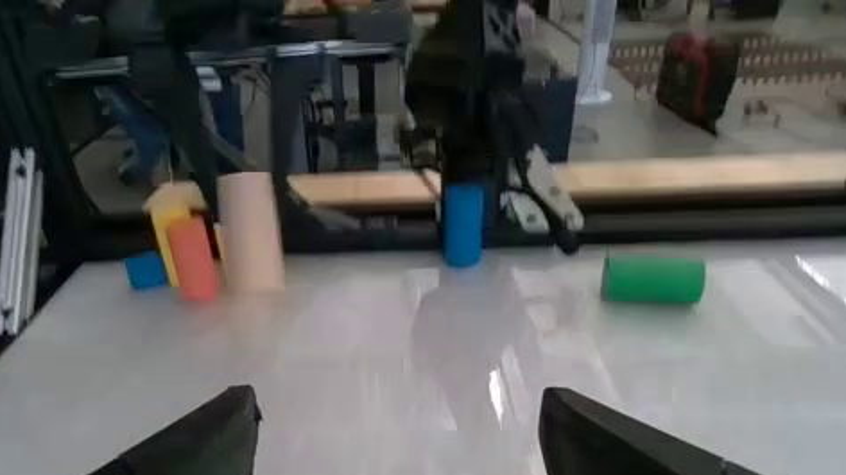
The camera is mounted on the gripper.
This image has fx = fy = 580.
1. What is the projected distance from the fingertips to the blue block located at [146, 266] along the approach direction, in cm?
Roughly 36.2 centimetres.
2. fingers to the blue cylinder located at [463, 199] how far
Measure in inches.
Roughly 14.6 inches.
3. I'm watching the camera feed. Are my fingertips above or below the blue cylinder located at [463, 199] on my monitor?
Below.
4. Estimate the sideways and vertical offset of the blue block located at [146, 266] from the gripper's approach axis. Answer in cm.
Left: 17.0 centimetres and down: 6.9 centimetres.
